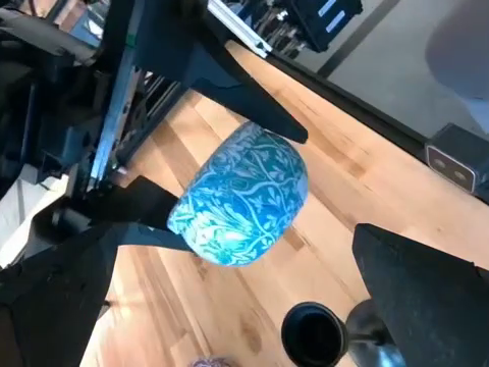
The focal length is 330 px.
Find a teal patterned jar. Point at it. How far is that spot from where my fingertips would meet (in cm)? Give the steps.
Where the fingertips would meet: pixel (243, 244), depth ≈ 11.0 cm
Teal patterned jar: pixel (237, 207), depth ≈ 11.5 cm
Forward = object depth − fingertip depth = 11.5 − 11.0 = 0.5 cm
Right of the fingertips ≈ -0.1 cm
Down from the fingertips ≈ -1.2 cm
Straight-line distance = √(forward² + right² + down²) = √(0.5² + (-0.1)² + (-1.2)²) = 1.3 cm
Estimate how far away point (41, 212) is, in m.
0.164
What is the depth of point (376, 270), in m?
0.095
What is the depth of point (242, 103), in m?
0.128
